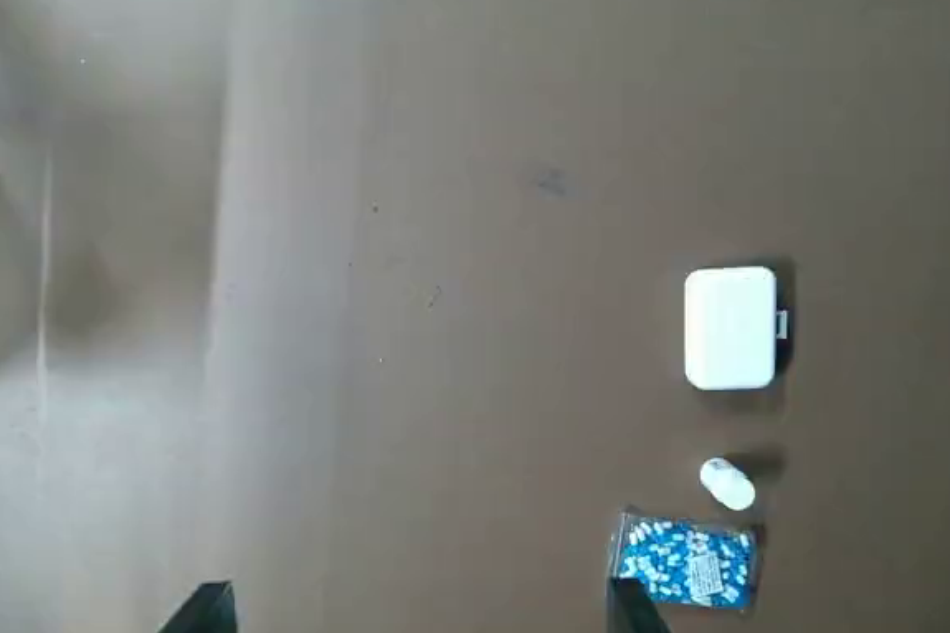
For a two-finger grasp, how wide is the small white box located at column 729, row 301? roughly 76 mm
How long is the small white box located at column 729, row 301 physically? About 107 mm, I think.
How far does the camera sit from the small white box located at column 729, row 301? It's roughly 561 mm from the lens.
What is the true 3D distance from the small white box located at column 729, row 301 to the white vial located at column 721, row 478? 161 mm or so.
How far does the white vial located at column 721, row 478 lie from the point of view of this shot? It's about 582 mm away.
